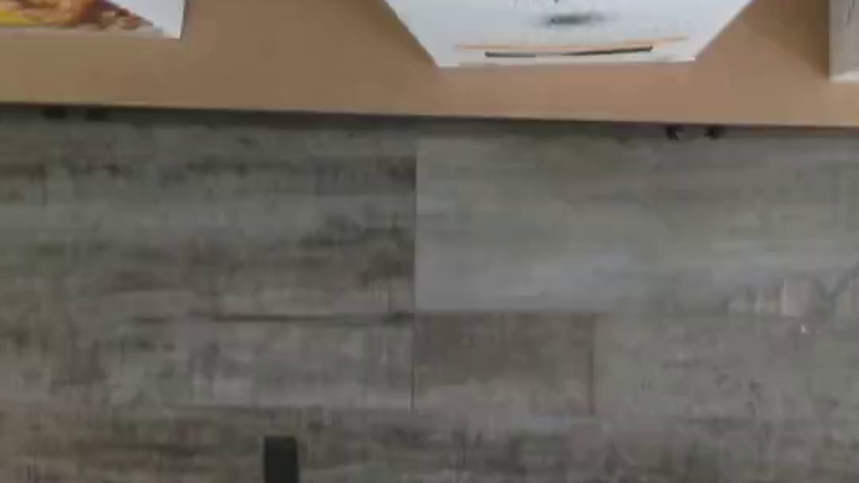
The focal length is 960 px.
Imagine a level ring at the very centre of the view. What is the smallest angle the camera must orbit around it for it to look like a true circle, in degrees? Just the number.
7
